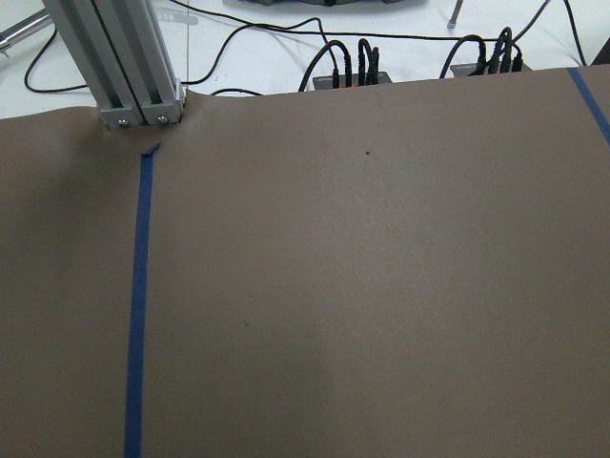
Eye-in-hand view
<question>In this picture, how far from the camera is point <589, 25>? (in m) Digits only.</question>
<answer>0.622</answer>
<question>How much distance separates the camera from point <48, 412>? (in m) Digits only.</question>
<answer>0.275</answer>
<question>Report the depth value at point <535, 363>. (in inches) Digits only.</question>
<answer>11.5</answer>
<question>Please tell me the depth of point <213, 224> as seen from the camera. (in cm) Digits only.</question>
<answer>34.2</answer>
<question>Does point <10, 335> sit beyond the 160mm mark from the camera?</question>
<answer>Yes.</answer>
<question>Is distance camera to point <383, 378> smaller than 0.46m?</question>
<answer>Yes.</answer>
